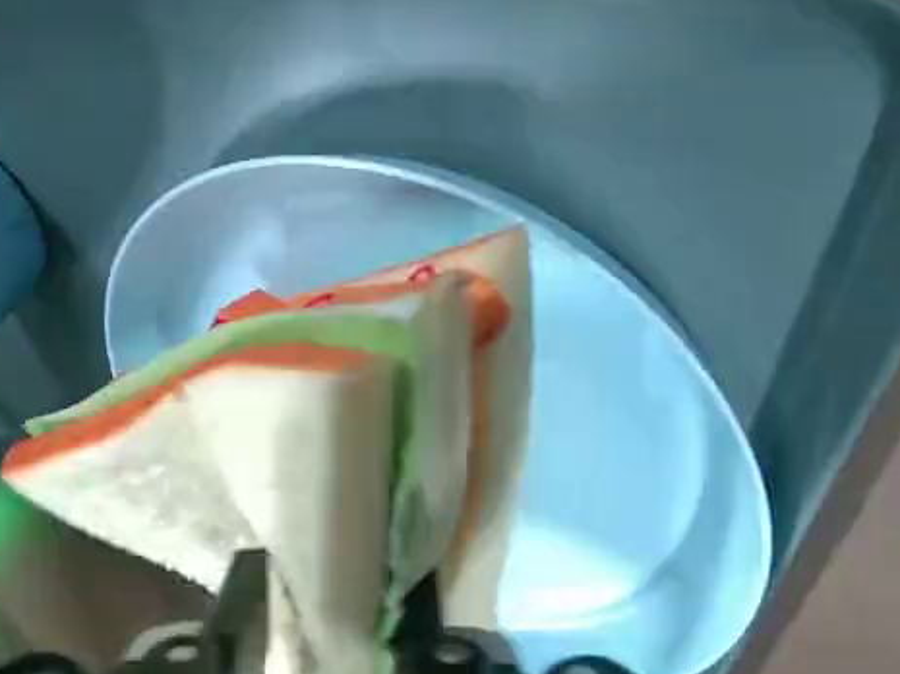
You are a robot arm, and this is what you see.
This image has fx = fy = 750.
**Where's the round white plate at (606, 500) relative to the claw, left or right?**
right

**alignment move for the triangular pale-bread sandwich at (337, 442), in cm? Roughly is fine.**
0 cm right, then 4 cm up

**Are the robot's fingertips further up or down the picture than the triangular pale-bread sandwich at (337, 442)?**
down

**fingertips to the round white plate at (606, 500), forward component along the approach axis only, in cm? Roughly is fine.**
roughly 4 cm

